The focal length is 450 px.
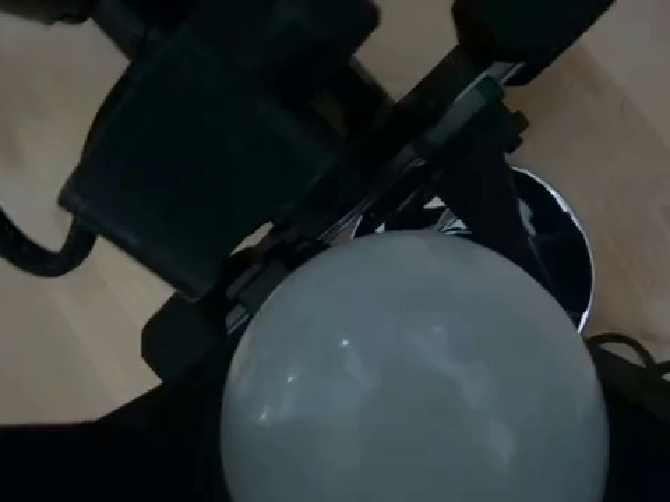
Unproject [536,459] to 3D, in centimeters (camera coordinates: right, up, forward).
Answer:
(2.8, -2.9, 6.1)

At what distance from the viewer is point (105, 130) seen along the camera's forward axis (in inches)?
3.45

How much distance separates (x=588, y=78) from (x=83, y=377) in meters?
0.319

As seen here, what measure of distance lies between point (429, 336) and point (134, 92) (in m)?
0.068

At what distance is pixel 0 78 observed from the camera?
28.7 centimetres

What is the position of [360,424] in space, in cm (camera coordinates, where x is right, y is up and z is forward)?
(0.4, -2.4, 6.2)

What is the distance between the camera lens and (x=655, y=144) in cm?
16.7

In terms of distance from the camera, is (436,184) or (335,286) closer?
(335,286)

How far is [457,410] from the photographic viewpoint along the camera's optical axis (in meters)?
0.061

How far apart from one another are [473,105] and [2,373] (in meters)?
0.350

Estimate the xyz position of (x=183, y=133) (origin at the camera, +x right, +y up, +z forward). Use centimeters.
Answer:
(-2.8, 2.2, 8.6)

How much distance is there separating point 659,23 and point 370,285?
0.573 feet

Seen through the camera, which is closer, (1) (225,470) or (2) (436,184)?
(1) (225,470)

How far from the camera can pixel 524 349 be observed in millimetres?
64

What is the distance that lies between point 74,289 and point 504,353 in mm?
286

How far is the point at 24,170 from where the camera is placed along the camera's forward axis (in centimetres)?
28.8

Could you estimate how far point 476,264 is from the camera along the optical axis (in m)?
0.072

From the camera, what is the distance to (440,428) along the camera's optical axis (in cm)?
6.0

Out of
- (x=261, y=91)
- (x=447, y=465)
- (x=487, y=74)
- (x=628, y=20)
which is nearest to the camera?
(x=447, y=465)

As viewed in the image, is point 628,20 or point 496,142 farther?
point 628,20

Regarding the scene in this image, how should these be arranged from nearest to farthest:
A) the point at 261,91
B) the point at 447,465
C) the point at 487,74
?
the point at 447,465
the point at 261,91
the point at 487,74

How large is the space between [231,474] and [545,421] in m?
0.048

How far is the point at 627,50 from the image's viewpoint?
0.166 metres
